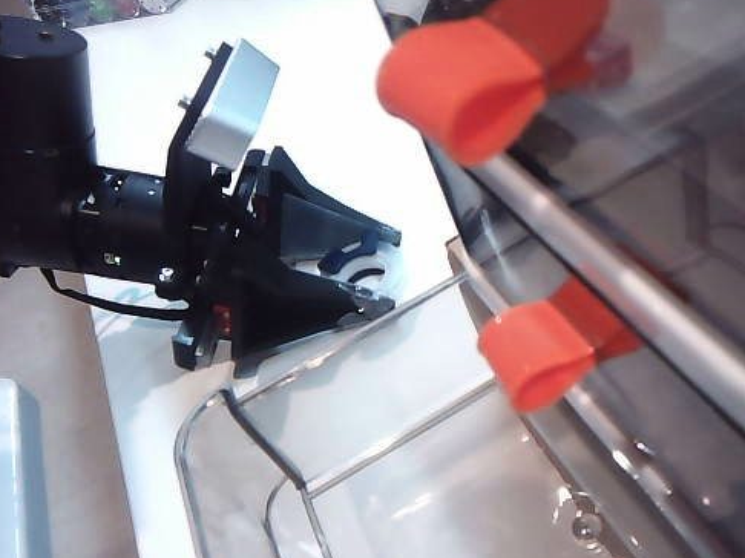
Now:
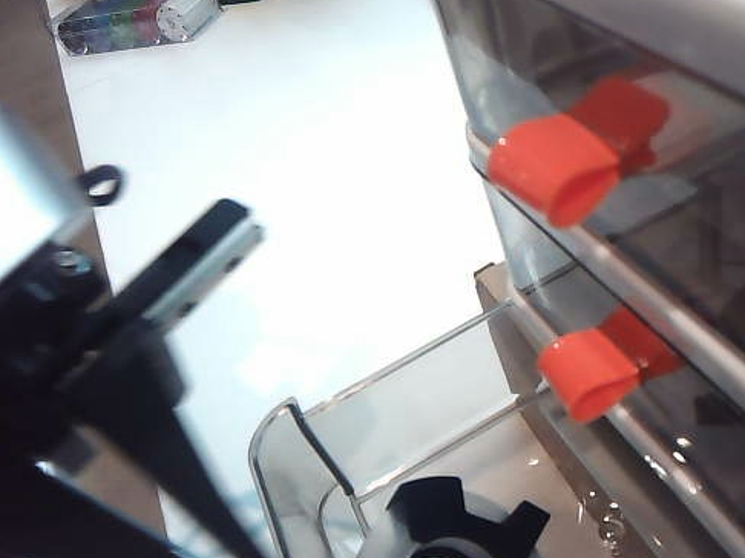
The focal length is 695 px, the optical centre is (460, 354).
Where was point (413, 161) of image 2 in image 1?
[394, 130]
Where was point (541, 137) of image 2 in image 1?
[441, 43]
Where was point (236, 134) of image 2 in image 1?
hidden
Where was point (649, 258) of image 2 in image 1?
[592, 205]
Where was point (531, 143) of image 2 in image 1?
[426, 51]
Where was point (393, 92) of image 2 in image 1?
[375, 58]
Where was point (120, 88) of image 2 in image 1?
[97, 62]
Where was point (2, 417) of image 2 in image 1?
out of view
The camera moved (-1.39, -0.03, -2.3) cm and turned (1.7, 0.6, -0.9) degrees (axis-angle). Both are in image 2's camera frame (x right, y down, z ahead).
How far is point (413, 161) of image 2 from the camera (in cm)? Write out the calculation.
In image 1: (394, 130)
Lens distortion: small
Corrected for the turn = (394, 130) rotated by (-1.7, -0.6, 0.9) degrees = (391, 151)
Shift in x = 391 − 413 = -22 px
Pixels from centre = 391 − 460 = -69 px
Depth = (focal length × move right − pixels from centre × move ahead) ÷ shift = (695 × (-1.39) − (-69) × (-2.3)) ÷ (-22) = (-966.05 − 158.7) ÷ (-22) = -1124.75 ÷ (-22) = 51.1 cm
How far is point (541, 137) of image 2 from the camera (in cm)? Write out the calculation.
In image 1: (441, 43)
Lens distortion: small
Corrected for the turn = (441, 43) rotated by (-1.7, -0.6, 0.9) degrees = (439, 67)
Shift in x = 439 − 541 = -102 px
Pixels from centre = 439 − 460 = -21 px
Depth = (focal length × move right − pixels from centre × move ahead) ÷ shift = (695 × (-1.39) − (-21) × (-2.3)) ÷ (-102) = (-966.05 − 48.3) ÷ (-102) = -1014.35 ÷ (-102) = 9.9 cm
